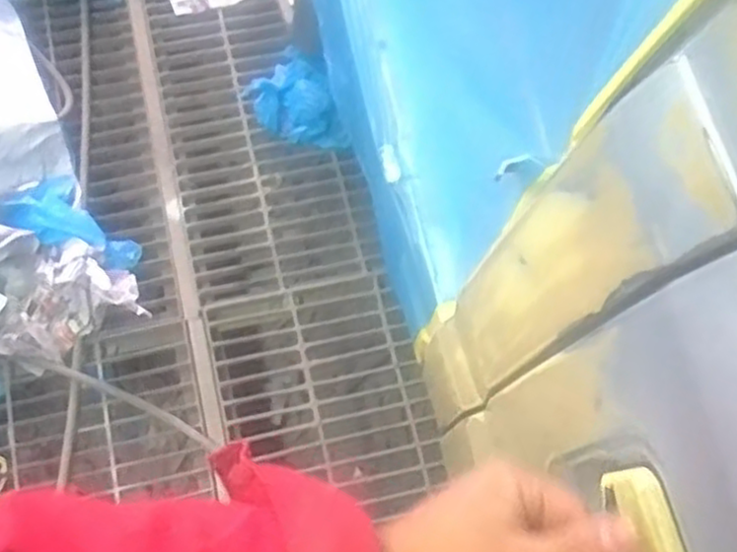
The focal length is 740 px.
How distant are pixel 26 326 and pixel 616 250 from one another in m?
1.231

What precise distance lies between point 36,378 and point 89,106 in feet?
1.935

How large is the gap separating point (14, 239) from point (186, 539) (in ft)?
3.894

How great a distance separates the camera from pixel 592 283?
0.413 meters

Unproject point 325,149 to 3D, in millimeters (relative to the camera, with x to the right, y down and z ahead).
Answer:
(-97, -284, 1648)

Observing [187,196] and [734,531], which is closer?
[734,531]

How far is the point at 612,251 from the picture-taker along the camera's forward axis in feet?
1.276

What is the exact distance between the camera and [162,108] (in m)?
1.585

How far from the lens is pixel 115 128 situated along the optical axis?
1621mm

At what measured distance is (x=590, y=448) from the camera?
0.444 metres

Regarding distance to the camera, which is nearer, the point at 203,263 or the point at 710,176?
the point at 710,176

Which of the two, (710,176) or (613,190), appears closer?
(710,176)

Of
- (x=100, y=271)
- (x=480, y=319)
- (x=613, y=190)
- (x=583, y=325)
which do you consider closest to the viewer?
(x=613, y=190)

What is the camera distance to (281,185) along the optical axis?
1.620 m

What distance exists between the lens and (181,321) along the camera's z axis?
4.668 feet

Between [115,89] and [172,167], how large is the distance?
0.270 metres

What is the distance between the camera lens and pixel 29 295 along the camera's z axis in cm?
138.3

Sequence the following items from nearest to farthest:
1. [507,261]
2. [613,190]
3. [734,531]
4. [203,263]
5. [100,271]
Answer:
1. [734,531]
2. [613,190]
3. [507,261]
4. [100,271]
5. [203,263]

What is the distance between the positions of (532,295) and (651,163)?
0.154 m

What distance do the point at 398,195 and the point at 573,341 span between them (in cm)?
39.5

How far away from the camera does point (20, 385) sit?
1367 millimetres

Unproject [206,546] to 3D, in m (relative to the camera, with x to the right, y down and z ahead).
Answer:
(-0.078, 0.131, 0.354)

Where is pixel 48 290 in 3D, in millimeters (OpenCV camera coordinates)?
(-599, 27, 1364)
